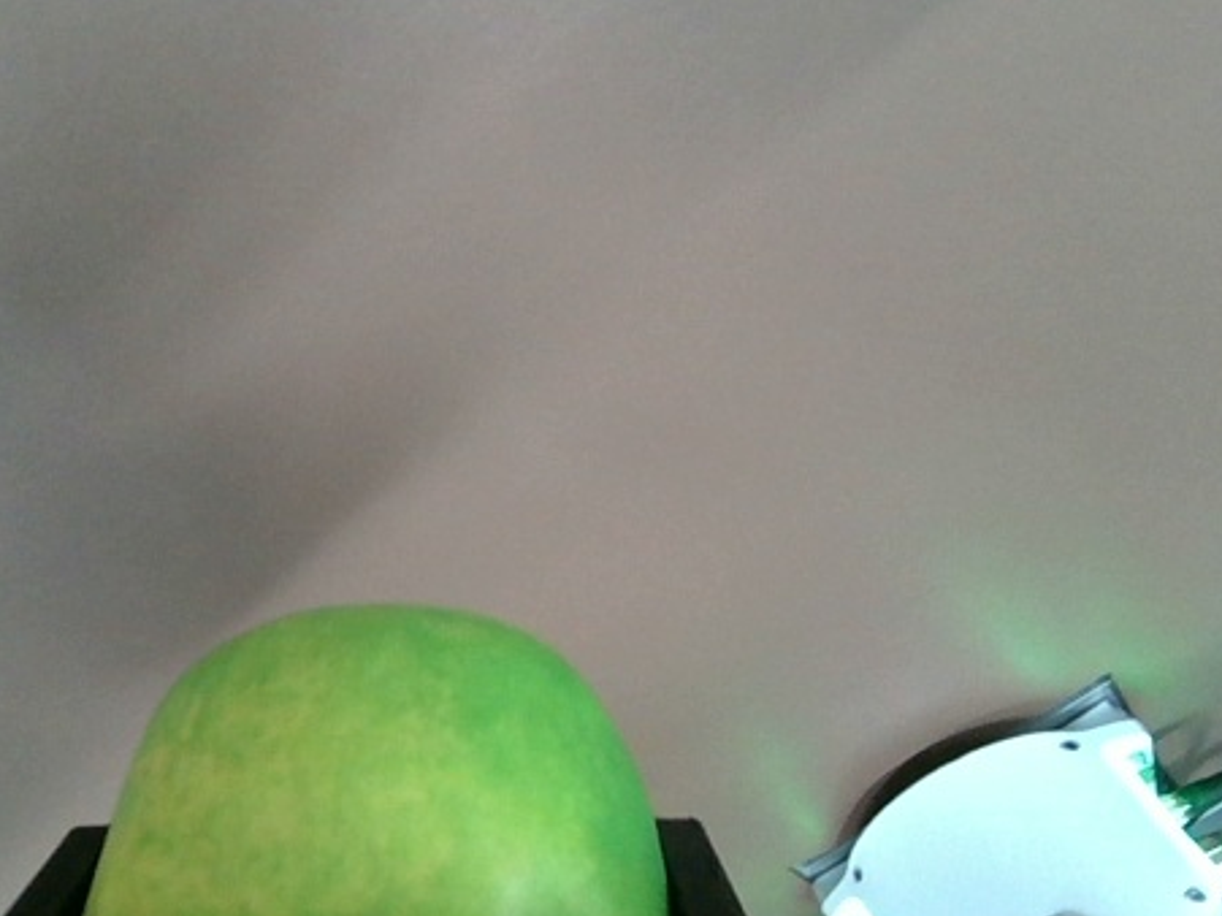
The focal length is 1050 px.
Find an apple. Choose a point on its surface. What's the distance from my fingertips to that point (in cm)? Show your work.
Where the fingertips would meet: pixel (387, 855), depth ≈ 16.4 cm
Apple: pixel (380, 890), depth ≈ 11.4 cm
Ahead = object depth − fingertip depth = 11.4 − 16.4 = -5.0 cm
Right of the fingertips ≈ 0.3 cm
Down from the fingertips ≈ -1.4 cm
Straight-line distance = √(ahead² + right² + down²) = √((-5.0)² + 0.3² + (-1.4)²) = 5.2 cm
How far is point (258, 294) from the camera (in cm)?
29.2
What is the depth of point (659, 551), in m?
0.389
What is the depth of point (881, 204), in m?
0.319
